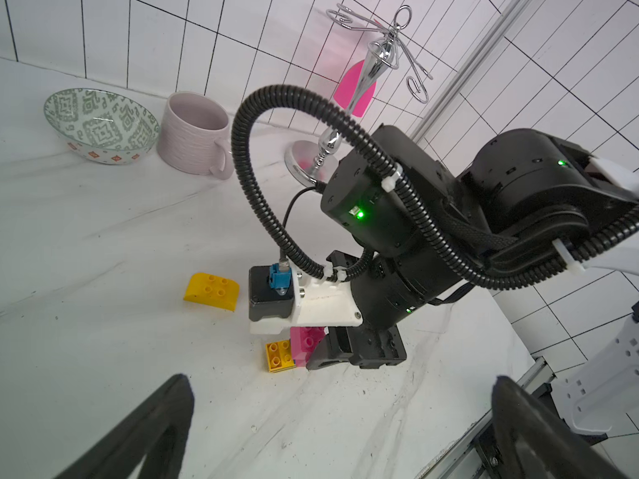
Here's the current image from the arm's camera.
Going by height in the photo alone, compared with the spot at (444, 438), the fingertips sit higher.
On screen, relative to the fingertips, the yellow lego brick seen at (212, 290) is higher.
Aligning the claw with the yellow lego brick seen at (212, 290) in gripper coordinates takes 168 mm to the left and 138 mm down.
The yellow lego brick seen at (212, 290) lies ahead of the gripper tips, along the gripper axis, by 224 mm.
